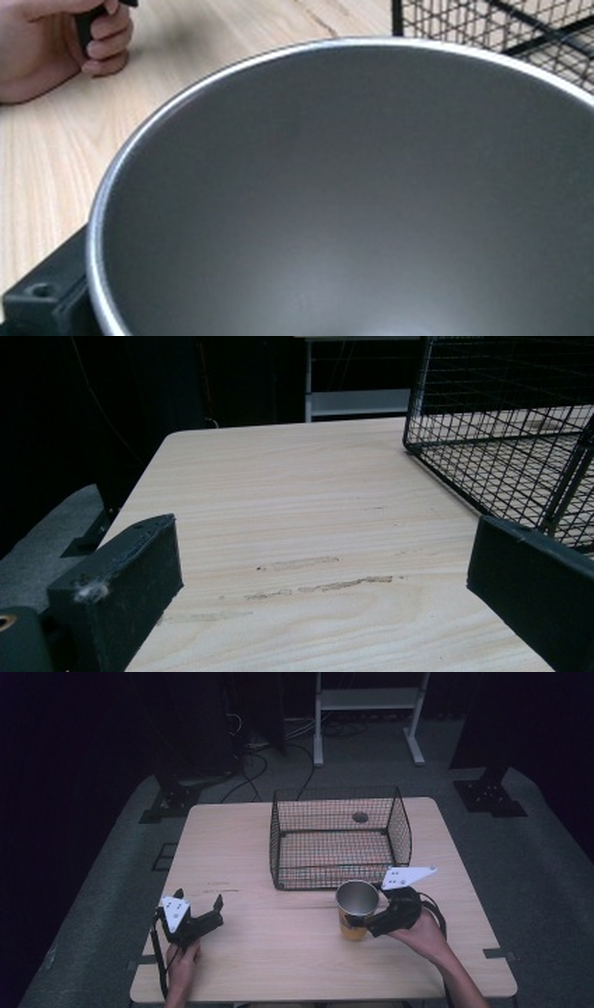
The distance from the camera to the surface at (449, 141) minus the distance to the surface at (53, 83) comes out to -30.0 cm.
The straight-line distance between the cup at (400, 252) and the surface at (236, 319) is 4.1 cm.
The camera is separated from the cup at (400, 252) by 11.6 cm.
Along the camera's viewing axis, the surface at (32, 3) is 34.1 cm out.
